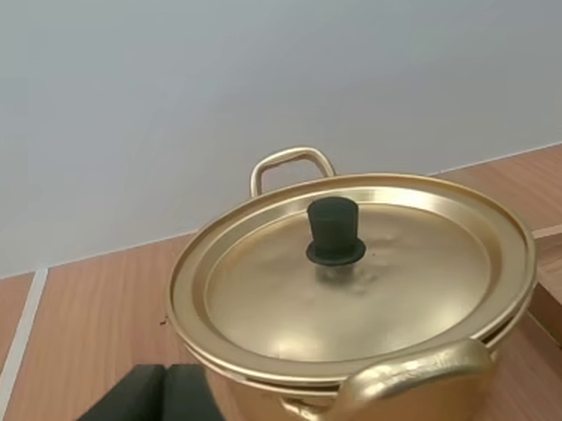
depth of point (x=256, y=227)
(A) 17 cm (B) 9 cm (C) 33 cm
C

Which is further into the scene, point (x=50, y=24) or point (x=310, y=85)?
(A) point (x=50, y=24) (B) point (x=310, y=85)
B

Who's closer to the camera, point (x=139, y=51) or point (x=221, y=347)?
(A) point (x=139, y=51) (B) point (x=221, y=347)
B

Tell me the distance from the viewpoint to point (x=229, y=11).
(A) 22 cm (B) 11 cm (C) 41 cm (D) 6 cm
C

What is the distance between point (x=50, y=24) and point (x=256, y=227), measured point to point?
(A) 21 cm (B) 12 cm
A

